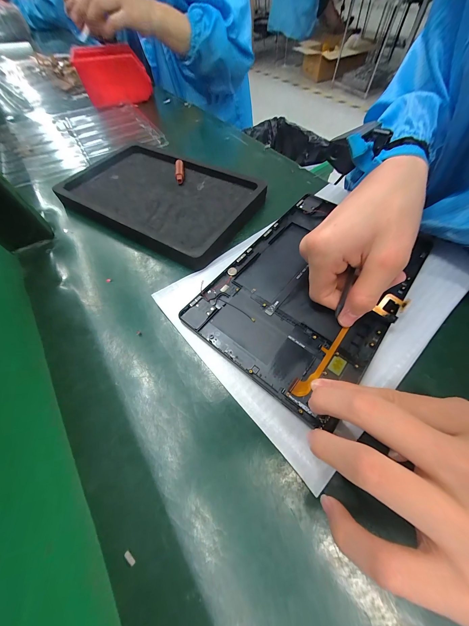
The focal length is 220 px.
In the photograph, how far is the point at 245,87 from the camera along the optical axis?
2.001ft

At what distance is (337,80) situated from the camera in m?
1.71

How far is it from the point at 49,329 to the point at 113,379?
0.282 feet

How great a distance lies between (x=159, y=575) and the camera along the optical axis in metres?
0.12

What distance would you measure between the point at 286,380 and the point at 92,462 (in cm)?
15.2

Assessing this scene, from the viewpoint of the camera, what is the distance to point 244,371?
179mm

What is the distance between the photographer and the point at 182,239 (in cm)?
24.9

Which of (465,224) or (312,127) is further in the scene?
(312,127)

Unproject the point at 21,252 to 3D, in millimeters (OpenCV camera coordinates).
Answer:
(-238, -68, 242)

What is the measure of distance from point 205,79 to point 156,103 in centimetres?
17.2

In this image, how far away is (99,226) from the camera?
27.7 cm

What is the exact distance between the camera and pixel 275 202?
0.964 ft

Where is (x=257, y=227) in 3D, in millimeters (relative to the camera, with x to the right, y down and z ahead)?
(30, -107, 272)

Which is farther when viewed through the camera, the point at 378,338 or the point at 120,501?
the point at 378,338

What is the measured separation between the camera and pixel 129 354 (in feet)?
0.63

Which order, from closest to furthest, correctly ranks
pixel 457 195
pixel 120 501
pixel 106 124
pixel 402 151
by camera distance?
pixel 120 501 → pixel 402 151 → pixel 457 195 → pixel 106 124

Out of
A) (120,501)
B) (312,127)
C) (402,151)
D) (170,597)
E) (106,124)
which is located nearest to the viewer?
(170,597)

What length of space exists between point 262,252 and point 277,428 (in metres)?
0.18

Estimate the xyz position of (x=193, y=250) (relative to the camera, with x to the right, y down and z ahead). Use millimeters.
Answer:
(-43, -66, 226)

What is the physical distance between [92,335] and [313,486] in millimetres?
212

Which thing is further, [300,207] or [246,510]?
[300,207]

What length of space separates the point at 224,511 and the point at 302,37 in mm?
2973

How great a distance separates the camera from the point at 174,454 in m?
0.15
